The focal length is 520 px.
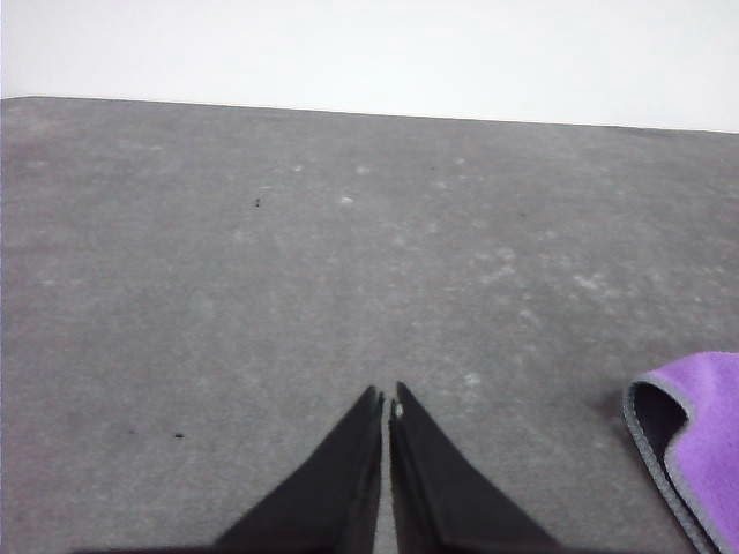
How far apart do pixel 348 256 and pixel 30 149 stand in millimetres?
362

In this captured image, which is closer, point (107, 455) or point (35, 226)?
point (107, 455)

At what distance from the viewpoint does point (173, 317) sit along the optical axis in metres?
0.32

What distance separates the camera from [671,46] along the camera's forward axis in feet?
2.18

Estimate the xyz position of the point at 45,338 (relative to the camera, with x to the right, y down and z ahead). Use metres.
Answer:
(-0.191, 0.035, 0.298)

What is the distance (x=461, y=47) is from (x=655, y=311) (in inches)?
17.01

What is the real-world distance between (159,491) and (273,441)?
5.1cm

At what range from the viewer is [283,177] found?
0.51 meters

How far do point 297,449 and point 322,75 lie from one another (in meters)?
0.54

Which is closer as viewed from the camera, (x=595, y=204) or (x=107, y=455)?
(x=107, y=455)

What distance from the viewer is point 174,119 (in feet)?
2.08

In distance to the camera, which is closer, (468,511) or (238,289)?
(468,511)

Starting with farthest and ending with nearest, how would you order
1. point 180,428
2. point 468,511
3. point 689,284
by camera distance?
point 689,284
point 180,428
point 468,511

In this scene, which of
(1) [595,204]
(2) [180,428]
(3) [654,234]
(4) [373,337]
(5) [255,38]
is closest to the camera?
(2) [180,428]

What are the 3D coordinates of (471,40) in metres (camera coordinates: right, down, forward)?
(0.108, -0.290, 0.650)

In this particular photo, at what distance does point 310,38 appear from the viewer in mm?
639

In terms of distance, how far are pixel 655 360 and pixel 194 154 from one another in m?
0.46

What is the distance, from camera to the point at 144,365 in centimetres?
28.6

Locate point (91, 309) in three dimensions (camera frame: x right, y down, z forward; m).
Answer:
(-0.178, 0.021, 0.322)

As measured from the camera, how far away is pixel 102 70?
2.127 ft

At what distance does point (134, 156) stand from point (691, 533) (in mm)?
536

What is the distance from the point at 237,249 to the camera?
15.45 inches

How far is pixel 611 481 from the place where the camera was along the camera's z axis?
245mm
